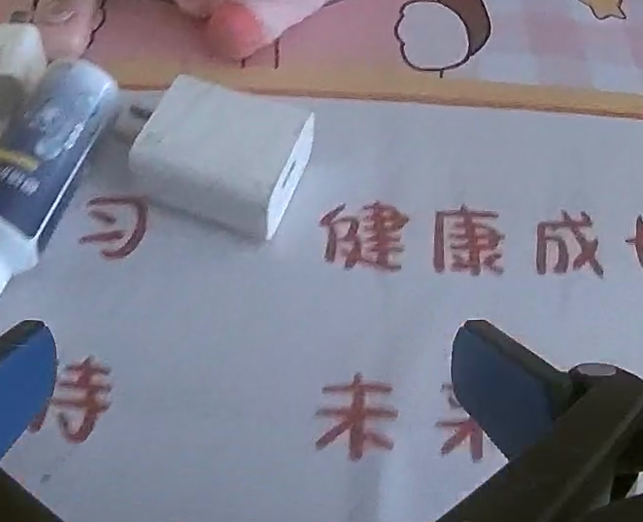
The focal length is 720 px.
Please report the distance between the lens and pixel <311, 384>.
223 millimetres
From the camera, how far is pixel <567, 247>?
253 millimetres
Tell me the distance from the camera to pixel <373, 269>.
244 millimetres
Ranking pixel <263, 364> and pixel <540, 198> by distance from the camera, which comes out farther?
pixel <540, 198>
If I'm looking through this camera, how far away is pixel <137, 147>?
231 millimetres
